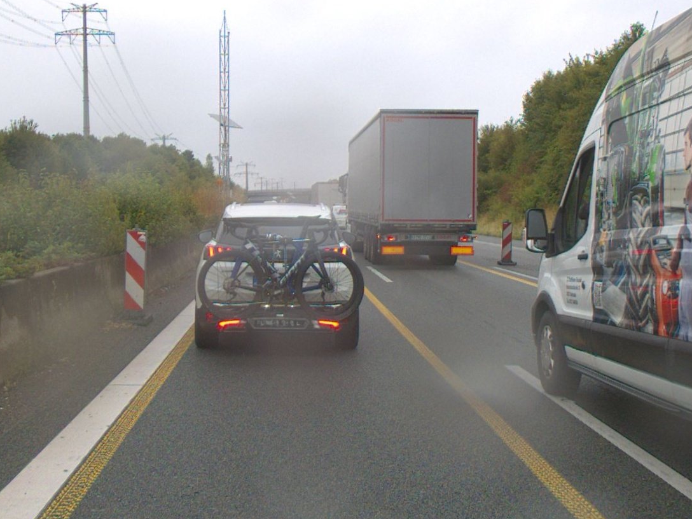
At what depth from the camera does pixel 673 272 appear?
244 inches

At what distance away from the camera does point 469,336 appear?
41.7 feet

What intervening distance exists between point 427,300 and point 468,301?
69 centimetres

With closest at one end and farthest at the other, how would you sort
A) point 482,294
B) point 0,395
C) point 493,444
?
point 493,444
point 0,395
point 482,294

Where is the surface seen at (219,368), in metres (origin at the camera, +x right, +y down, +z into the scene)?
(-1.22, 1.00, 9.90)

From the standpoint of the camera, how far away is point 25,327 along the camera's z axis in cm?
975

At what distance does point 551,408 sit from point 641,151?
228 cm

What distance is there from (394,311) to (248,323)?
5954mm

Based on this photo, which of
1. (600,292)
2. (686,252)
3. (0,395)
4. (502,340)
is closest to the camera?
(686,252)

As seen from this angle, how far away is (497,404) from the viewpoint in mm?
8264

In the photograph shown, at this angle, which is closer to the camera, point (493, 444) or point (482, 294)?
point (493, 444)

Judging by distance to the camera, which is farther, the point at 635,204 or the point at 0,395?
the point at 0,395

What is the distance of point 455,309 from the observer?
15849mm

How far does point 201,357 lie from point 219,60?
51.3 metres

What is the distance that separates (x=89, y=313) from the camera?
38.6ft

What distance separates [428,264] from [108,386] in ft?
67.7

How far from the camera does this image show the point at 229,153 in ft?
198

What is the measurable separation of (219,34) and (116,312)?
48.7m

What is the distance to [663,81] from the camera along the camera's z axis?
21.6 feet

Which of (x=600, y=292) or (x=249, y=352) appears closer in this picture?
(x=600, y=292)

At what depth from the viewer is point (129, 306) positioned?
13413 millimetres

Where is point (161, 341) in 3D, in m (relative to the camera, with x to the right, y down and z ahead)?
(-2.13, 0.90, 11.85)

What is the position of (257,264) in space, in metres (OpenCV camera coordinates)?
(-0.87, 0.05, 10.02)
